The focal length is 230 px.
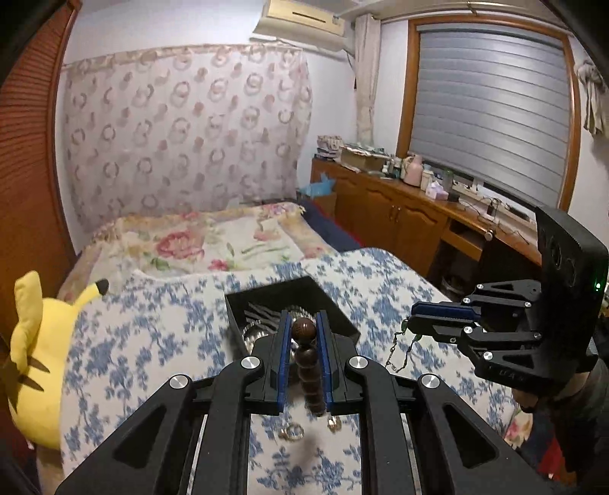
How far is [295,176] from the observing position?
225.7 cm

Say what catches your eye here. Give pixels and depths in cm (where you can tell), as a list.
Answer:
- yellow Pikachu plush (37,356)
- open black jewelry box (334,312): 30.2 cm
- floral pillow (201,243): 105.8 cm
- brown wooden bead bracelet (309,374)
- cluttered wooden cabinet (419,204): 135.5 cm

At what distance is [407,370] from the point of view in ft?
0.902

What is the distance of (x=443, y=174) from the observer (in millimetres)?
1451

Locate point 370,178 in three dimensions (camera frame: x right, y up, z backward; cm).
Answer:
(51.1, 61.8, -167.0)

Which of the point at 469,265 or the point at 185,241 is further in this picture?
the point at 469,265

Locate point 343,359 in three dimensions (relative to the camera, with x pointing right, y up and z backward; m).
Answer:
(0.015, -0.039, -0.086)

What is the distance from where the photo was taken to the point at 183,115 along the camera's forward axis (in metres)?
1.474

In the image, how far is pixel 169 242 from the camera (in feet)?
3.397

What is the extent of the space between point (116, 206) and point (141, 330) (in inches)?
76.78

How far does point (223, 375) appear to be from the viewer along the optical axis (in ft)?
0.236

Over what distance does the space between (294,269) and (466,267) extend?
1.450 m

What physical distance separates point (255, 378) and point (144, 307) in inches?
13.55

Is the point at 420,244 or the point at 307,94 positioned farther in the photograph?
the point at 307,94

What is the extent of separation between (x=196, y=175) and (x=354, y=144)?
139.5 cm

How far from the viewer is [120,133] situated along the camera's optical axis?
1246 mm

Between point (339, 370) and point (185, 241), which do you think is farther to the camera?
point (185, 241)

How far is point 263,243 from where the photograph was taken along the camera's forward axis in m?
1.110
